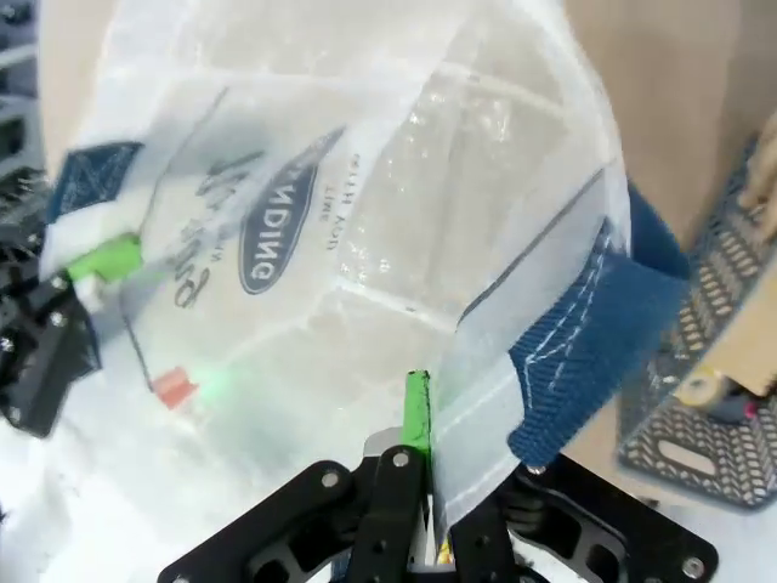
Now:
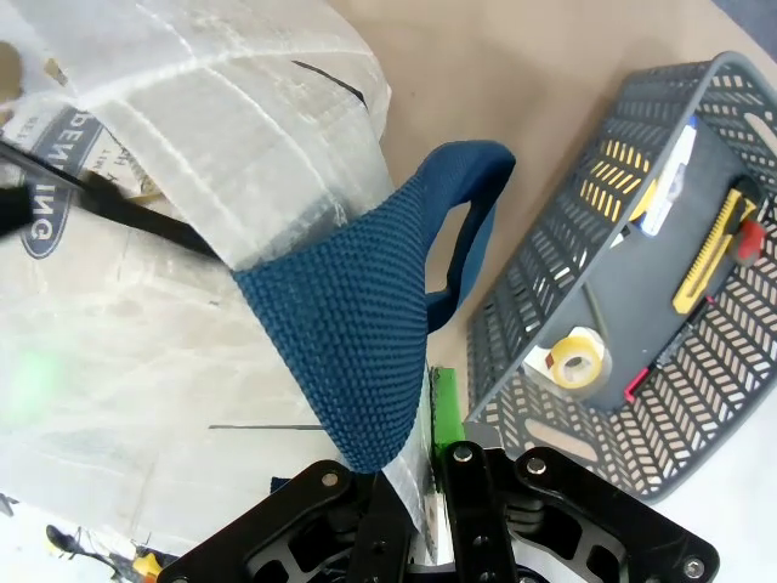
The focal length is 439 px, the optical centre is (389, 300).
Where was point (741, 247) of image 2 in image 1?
out of view
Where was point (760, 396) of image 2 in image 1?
out of view
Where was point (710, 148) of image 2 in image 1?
out of view
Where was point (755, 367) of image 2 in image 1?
out of view
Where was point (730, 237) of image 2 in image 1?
out of view
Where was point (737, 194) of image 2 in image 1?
out of view
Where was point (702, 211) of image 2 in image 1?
out of view
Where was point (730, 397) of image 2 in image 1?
out of view
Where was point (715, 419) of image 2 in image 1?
out of view
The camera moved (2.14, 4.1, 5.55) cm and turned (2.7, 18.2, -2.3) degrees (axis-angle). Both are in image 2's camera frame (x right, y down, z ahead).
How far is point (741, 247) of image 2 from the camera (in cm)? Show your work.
Same point in image 1: out of view, so can't triangulate
Depth ~ 29.2 cm
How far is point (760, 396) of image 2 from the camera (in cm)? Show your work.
Same point in image 1: out of view, so can't triangulate
Depth ~ 24.1 cm
